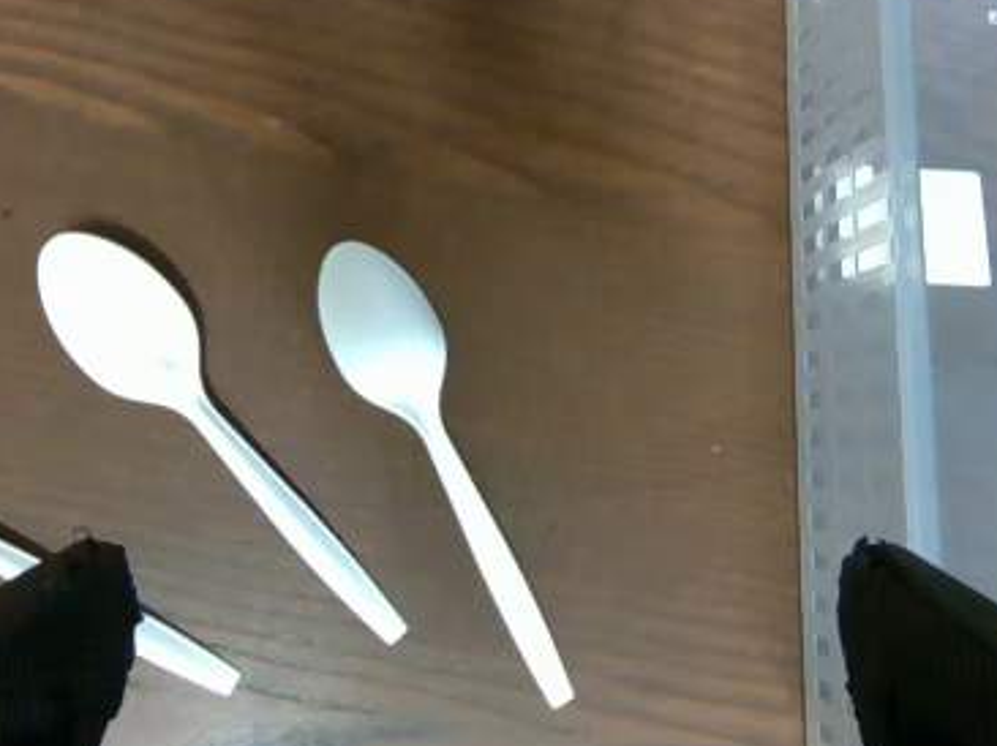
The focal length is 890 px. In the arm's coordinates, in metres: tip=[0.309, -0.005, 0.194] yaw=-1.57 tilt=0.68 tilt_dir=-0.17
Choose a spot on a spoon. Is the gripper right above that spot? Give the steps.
Spoon: at (377, 317)
Spot straight below the gripper: (383, 506)
Gap right in the picture: about -0.005 m
Gap up in the picture: about 0.063 m
Picture right, in the arm's axes = (cos(yaw), sin(yaw)) = (cos(-1.57), sin(-1.57)) = (0.001, -1.000)
Picture up, in the arm's axes = (-sin(yaw), cos(yaw)) = (1.000, 0.001)
Move = gap right * picture right + gap up * picture up = -0.005 * (0.001, -1.000) + 0.063 * (1.000, 0.001) = (0.063, 0.005) m
Goal = tip + move = (0.309, -0.005) + (0.063, 0.005) = (0.372, 0.000) m
Length of the move = sqrt(0.063^2 + 0.005^2) = 0.063 m
Lined up (within 0.02 m)? 0.063 >= 0.02, so no
